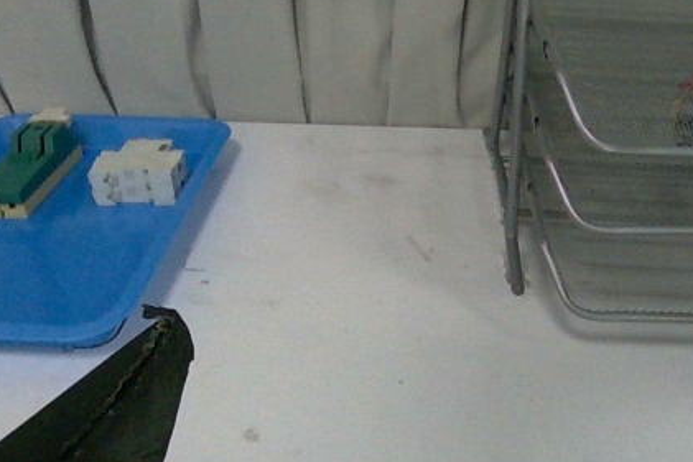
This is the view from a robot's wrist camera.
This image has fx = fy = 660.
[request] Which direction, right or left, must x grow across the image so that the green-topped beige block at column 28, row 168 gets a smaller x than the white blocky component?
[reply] Right
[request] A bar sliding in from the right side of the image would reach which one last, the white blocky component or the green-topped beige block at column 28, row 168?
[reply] The green-topped beige block
